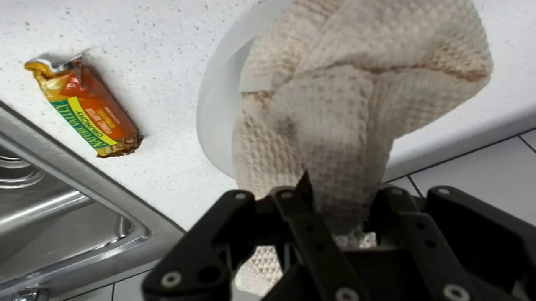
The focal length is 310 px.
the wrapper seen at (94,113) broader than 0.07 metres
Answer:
No.
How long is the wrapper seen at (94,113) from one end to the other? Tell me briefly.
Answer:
0.108 metres, roughly.
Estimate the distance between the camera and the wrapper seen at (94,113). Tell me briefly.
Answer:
0.262 metres or so.
